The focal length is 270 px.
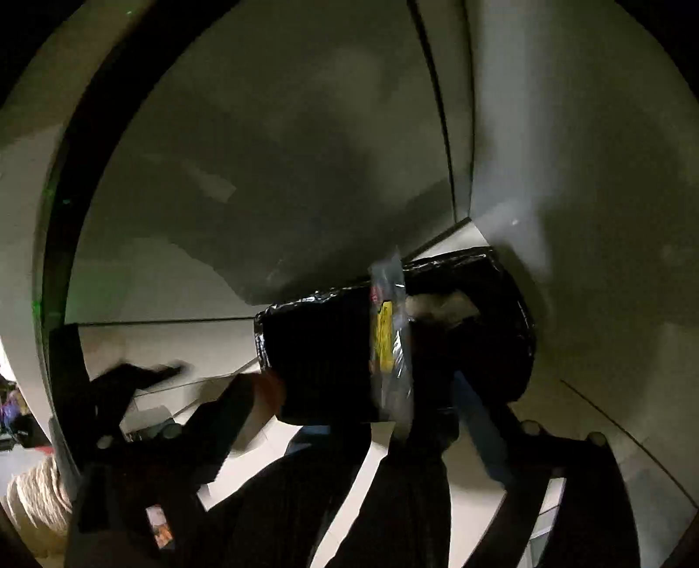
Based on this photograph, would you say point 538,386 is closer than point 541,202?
No

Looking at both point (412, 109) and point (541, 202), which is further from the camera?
point (541, 202)

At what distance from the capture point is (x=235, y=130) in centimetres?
13.2

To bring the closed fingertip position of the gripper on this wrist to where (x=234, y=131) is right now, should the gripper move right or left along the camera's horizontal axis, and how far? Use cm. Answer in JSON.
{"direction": "left", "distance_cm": 7.5}

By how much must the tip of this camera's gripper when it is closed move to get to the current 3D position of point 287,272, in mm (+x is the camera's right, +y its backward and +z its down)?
(-97, -261, -82)

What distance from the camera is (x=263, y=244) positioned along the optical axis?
0.284m

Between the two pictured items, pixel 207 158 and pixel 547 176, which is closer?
pixel 207 158

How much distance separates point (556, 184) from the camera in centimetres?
17.4

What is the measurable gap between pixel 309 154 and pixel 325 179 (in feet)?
0.146

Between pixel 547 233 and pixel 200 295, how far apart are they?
43.2cm

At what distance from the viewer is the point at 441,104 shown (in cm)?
19.1

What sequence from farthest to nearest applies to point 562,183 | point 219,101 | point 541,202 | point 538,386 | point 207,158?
point 538,386 > point 541,202 > point 562,183 > point 207,158 > point 219,101

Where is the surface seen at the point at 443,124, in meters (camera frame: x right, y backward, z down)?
(0.094, -0.222, -0.186)

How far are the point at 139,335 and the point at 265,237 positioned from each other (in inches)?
8.85

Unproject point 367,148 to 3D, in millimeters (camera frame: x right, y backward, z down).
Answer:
(14, -217, -141)

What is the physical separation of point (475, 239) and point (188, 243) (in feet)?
1.972

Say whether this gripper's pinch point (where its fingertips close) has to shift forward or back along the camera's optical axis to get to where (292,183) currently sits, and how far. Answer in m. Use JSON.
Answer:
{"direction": "forward", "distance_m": 0.086}

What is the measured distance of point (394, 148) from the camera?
23.4 centimetres

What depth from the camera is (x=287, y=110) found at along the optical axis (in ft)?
0.455

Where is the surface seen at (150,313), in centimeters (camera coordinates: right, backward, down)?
(-24.0, -25.3, 1.2)

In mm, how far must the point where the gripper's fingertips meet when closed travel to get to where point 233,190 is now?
165

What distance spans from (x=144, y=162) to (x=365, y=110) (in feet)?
0.532

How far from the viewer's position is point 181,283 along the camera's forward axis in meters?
0.249

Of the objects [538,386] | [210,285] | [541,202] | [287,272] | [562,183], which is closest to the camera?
[562,183]

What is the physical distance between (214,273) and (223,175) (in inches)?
5.64

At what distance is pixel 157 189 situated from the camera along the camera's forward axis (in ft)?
0.436

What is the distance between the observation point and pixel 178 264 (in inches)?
8.60
